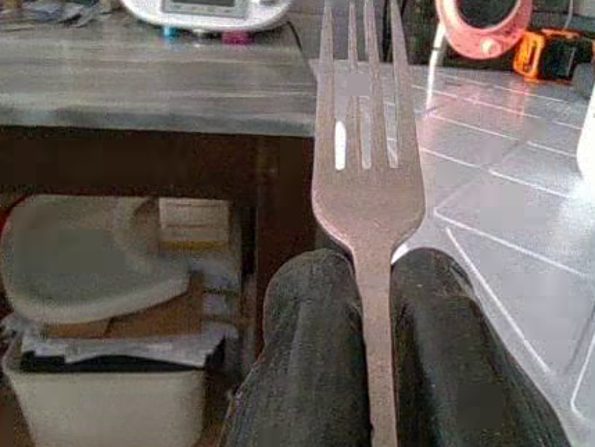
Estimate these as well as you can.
Say how far the metal fork at (354, 154) is from the spot at pixel (133, 249). Give it in centimeters. Answer: Approximately 99.5 centimetres.
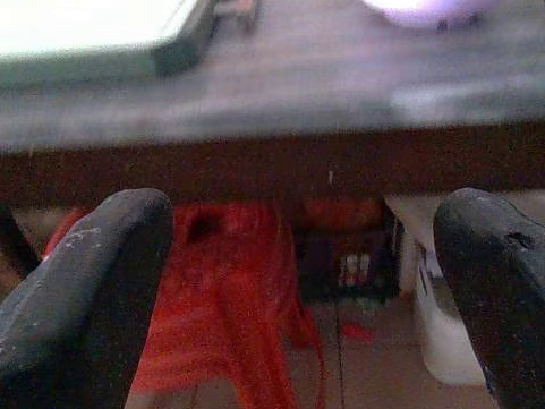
Say how far the spot at pixel (475, 108) is from the spot at pixel (524, 278). Give it in centimeters. Answer: Approximately 18.8 centimetres.
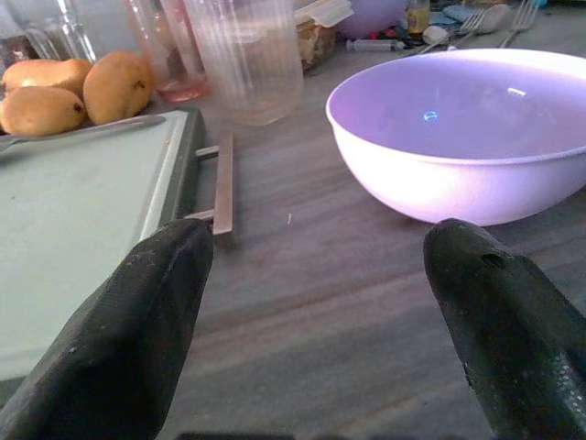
Say how far the spot at pixel (89, 38) is from the purple bowl at (467, 127). Give it in centimeters. Answer: Approximately 50.4 centimetres.
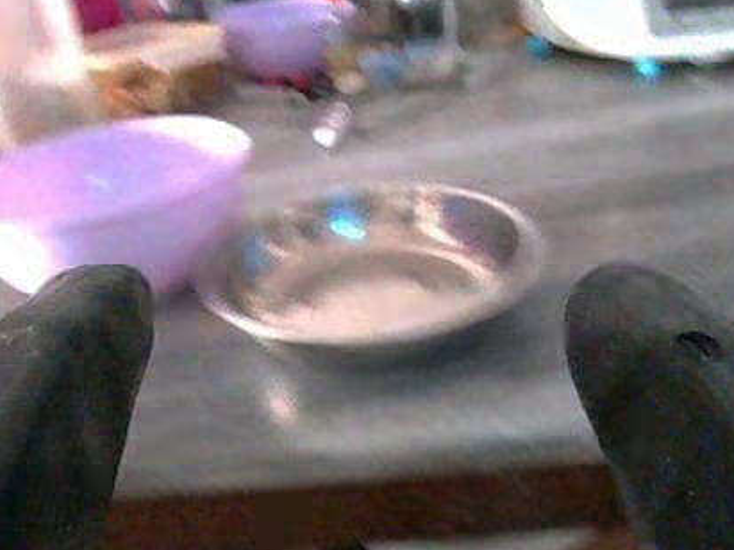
Say how far the shiny steel dish at (370, 259) is from the spot at pixel (341, 145). Give it in centimeters. Answer: Approximately 20.7 centimetres.
